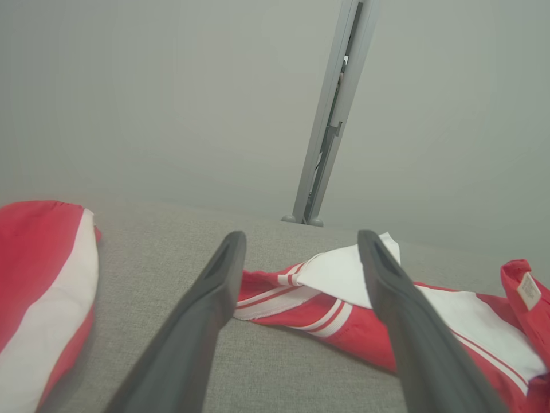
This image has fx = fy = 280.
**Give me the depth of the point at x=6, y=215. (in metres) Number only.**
0.277

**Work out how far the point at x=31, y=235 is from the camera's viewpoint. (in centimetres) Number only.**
26.8

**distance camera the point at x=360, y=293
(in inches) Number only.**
9.6

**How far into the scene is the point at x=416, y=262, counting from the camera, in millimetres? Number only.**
387

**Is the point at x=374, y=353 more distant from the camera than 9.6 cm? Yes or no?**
yes

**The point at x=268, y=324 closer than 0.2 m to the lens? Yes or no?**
no

